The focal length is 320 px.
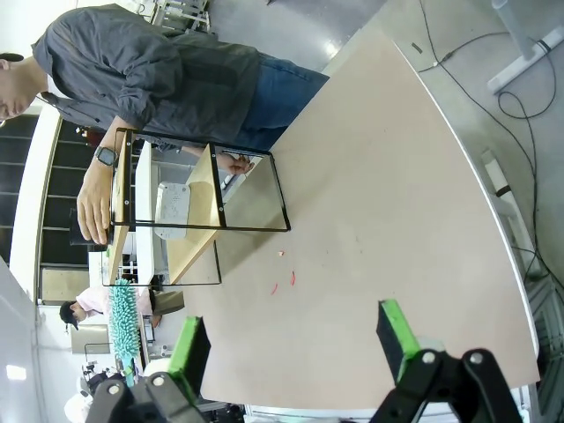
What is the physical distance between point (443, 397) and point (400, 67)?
0.49 m

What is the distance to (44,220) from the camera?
4.88m

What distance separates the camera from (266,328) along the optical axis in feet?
2.40

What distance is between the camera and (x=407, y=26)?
1.33 meters

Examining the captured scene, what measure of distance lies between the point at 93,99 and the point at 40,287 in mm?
5709

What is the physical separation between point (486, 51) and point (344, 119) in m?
1.03

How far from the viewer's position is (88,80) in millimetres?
616

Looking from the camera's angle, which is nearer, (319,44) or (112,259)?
(112,259)

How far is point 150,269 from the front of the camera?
2059 millimetres

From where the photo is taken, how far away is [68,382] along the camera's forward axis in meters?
4.12

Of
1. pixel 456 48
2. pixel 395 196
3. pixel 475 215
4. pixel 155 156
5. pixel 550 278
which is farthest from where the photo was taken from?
pixel 155 156

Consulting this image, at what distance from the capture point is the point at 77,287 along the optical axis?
495.5 centimetres

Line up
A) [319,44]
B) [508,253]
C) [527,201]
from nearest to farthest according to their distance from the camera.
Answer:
[508,253], [527,201], [319,44]

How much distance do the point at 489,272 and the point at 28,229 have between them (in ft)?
21.63

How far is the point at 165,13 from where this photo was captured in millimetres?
3268

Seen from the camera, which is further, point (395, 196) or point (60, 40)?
point (60, 40)

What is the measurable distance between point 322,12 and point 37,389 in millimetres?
6565

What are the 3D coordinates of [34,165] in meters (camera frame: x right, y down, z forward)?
(-5.104, -1.087, 5.012)

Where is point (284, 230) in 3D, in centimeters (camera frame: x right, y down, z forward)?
(0.3, 2.6, 67.0)

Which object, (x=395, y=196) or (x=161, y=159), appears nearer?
(x=395, y=196)

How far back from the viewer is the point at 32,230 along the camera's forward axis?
461.3cm

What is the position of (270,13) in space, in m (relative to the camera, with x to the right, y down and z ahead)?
(-0.106, -1.873, 2.475)

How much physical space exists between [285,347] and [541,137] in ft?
3.70
